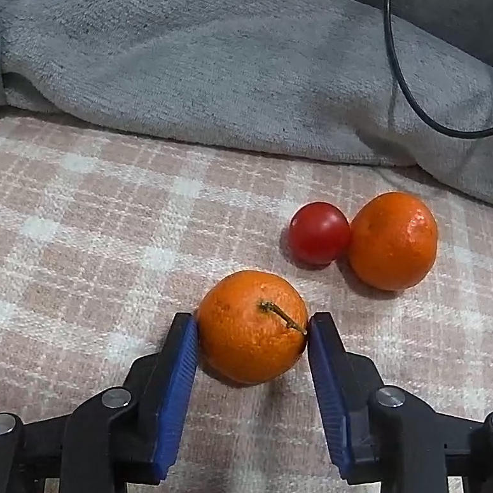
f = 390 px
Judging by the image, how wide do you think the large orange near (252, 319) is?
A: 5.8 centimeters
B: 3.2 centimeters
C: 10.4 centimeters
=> B
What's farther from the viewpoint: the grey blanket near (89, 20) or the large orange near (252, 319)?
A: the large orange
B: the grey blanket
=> B
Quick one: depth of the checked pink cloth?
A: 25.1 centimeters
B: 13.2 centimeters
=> B
